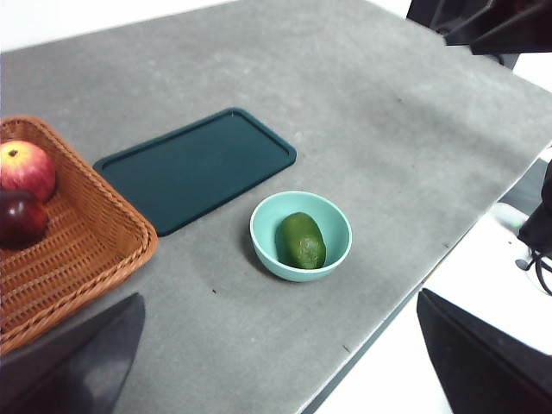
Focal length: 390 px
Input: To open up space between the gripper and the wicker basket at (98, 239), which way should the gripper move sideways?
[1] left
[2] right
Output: 2
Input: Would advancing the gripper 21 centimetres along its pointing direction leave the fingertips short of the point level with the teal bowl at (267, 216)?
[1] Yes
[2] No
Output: 1
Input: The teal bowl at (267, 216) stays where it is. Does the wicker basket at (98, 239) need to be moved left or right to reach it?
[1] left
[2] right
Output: 2
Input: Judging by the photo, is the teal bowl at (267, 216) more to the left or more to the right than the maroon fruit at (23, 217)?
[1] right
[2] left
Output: 1
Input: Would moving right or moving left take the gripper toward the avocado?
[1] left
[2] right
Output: 2
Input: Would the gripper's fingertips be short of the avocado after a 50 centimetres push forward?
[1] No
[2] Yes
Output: 1
